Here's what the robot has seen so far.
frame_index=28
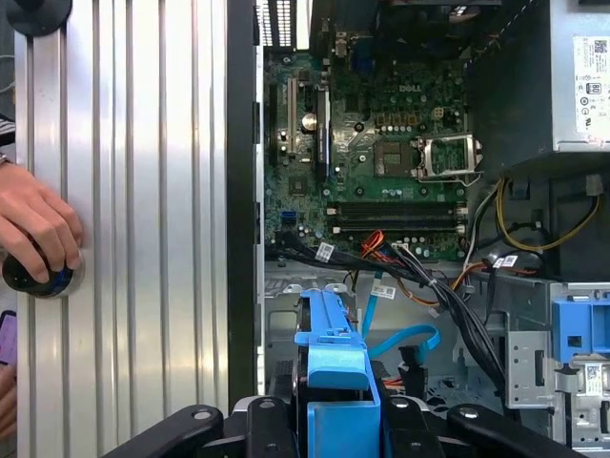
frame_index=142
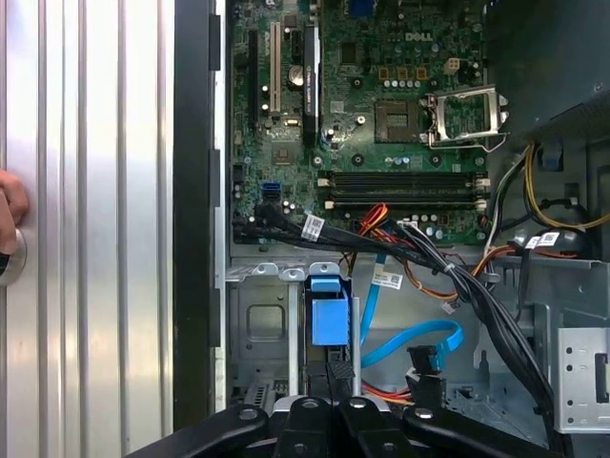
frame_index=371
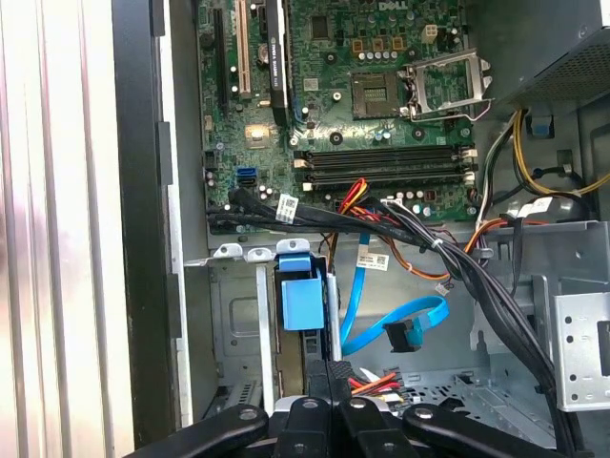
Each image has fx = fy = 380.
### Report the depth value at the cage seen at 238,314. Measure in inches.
It's roughly 14 inches from the lens.

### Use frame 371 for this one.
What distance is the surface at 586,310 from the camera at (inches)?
8 inches.

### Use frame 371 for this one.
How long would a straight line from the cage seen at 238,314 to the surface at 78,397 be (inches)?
~7 inches

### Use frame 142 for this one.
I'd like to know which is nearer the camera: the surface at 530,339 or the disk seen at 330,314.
It's the disk seen at 330,314.

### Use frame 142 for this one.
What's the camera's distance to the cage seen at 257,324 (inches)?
15 inches.

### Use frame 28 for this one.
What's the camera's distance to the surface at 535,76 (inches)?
Its depth is about 13 inches.

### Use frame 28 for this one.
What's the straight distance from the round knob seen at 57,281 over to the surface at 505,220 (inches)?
approx 21 inches

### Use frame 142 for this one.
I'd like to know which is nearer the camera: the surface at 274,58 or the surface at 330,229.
That's the surface at 330,229.

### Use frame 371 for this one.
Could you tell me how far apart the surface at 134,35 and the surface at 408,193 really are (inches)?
That's roughly 9 inches.

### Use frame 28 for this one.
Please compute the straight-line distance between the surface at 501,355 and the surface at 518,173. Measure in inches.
Around 8 inches, point to point.

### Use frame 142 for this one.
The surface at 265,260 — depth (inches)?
Maybe 14 inches.

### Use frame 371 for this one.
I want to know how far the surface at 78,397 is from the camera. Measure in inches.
14 inches from the camera.

